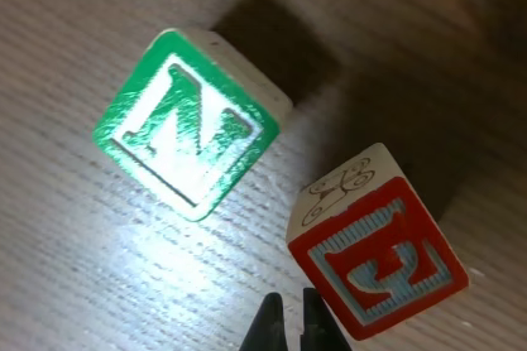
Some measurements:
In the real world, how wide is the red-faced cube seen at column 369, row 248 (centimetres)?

2.8

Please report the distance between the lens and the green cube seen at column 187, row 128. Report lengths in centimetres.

8.1

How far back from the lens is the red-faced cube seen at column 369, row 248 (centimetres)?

8.4

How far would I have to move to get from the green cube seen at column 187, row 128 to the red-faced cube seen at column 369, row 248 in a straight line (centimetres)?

4.4

